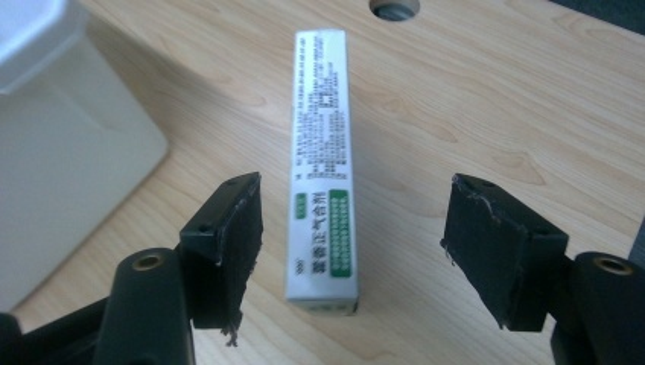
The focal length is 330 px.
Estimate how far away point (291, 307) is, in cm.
20.9
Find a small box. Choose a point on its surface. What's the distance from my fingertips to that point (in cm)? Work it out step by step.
Where the fingertips would meet: pixel (348, 201), depth ≈ 11.2 cm
Small box: pixel (321, 160), depth ≈ 14.6 cm
Forward = object depth − fingertip depth = 14.6 − 11.2 = 3.4 cm
Right of the fingertips ≈ -0.9 cm
Down from the fingertips ≈ -1.6 cm
Straight-line distance = √(forward² + right² + down²) = √(3.4² + (-0.9)² + (-1.6)²) = 3.9 cm
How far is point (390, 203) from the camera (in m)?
0.237
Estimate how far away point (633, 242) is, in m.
0.219
